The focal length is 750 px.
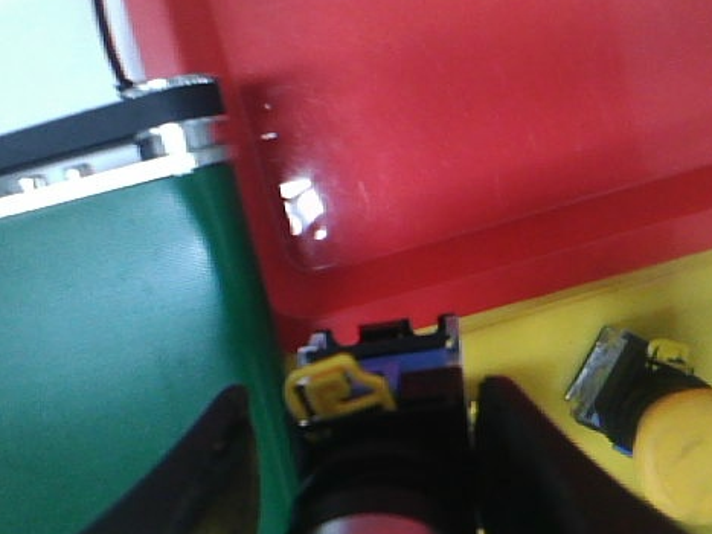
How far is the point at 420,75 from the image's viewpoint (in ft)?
0.897

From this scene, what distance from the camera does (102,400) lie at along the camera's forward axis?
219 mm

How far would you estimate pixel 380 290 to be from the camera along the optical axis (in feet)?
0.859

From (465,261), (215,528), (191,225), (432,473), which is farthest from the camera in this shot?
(465,261)

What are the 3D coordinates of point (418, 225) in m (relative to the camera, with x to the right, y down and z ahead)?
(0.023, -0.016, 0.279)

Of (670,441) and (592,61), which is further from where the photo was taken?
(592,61)

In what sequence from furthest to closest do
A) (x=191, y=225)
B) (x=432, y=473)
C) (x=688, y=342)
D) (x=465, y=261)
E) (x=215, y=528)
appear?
(x=688, y=342) > (x=465, y=261) > (x=191, y=225) > (x=432, y=473) > (x=215, y=528)

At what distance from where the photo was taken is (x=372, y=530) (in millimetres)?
93

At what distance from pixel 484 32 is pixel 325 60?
59 millimetres

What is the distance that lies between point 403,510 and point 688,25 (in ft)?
0.782

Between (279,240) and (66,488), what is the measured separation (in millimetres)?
108

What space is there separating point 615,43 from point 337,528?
232mm

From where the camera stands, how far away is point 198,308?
215mm

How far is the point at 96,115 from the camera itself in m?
0.212

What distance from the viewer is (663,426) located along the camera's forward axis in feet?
0.707

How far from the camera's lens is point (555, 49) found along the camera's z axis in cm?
27.2

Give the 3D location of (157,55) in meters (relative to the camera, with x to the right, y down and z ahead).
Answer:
(-0.064, -0.068, 0.241)

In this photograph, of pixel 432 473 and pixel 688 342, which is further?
pixel 688 342

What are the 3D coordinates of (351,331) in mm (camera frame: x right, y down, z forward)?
(-2, 22, 257)

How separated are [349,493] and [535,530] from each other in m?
0.028

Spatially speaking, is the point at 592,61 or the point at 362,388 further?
the point at 592,61

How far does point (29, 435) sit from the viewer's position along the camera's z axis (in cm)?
22.1

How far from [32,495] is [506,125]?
0.649ft
